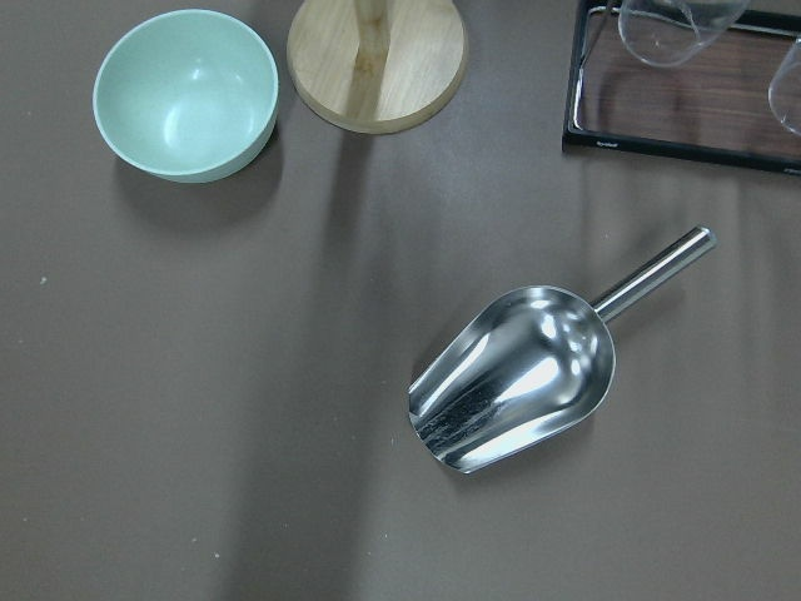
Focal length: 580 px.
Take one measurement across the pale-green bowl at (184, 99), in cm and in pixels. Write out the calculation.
Real size ~ 13.1 cm
Edge pixels: (94, 86), (276, 103)
Size in pixels = sqrt((276 - 94)**2 + (103 - 86)**2) = 183 px
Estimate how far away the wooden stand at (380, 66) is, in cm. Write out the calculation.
Real size ~ 14.3 cm
Edge pixels: (289, 66), (464, 66)
Size in pixels = 464 - 289 = 175 px
Depth = focal length * real size / size in pixels = 580 * 14.3 / 175 = 47.4 cm
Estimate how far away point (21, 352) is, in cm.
43.5
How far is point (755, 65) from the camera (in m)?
0.471
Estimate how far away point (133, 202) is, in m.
0.460
